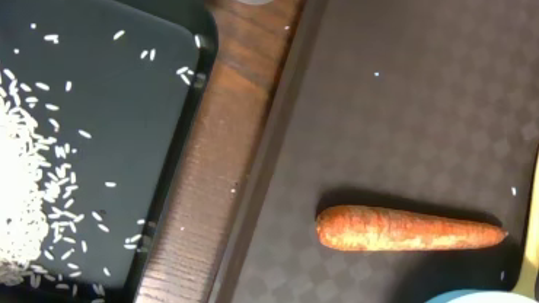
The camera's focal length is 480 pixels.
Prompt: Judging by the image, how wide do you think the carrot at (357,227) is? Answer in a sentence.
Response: To fit around the carrot at (357,227), the fingers should spread 0.9 inches.

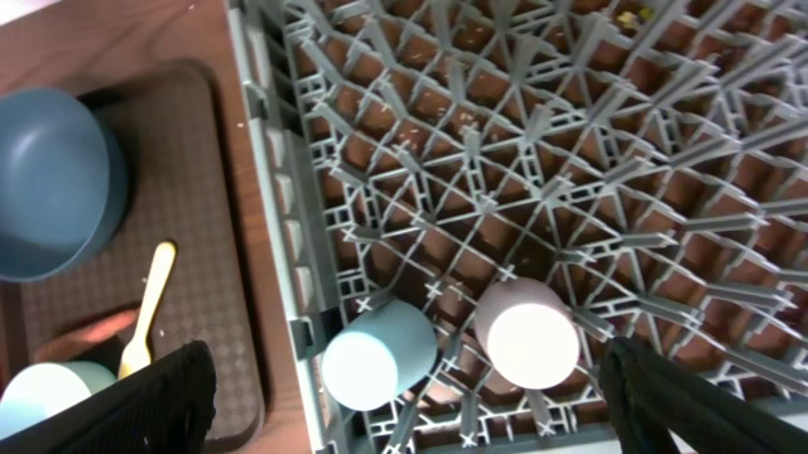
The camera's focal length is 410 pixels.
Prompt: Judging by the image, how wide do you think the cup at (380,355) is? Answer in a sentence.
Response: To fit around the cup at (380,355), the fingers should spread 2.4 inches.

